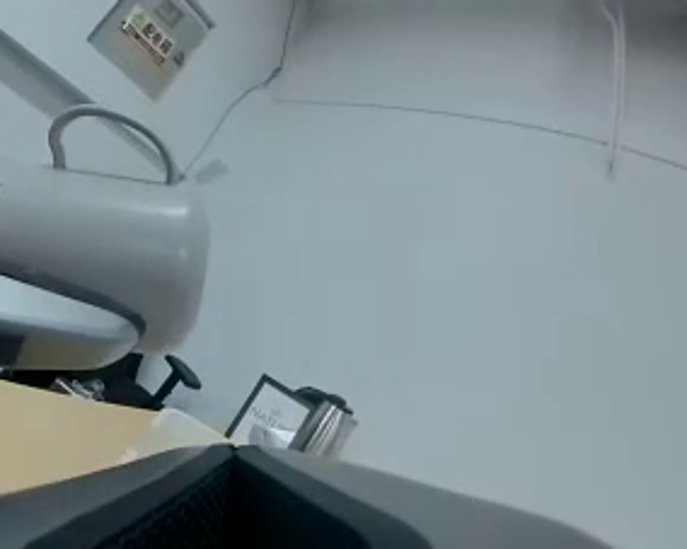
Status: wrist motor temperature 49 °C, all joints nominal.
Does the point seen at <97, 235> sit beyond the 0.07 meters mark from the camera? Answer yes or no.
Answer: Yes
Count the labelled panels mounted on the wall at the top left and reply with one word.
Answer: One
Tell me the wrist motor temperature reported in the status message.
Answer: 49 °C
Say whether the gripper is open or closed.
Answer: I can't tell whether the gripper is open or closed, because its jaws aren't clearly visible.
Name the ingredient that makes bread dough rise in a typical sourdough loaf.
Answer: Sourdough starter (wild yeast)
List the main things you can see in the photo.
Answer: White curved machine with a handle-like loop, wall panel with a label, framed sign, black chair-like armrest, pale wall, tan surface
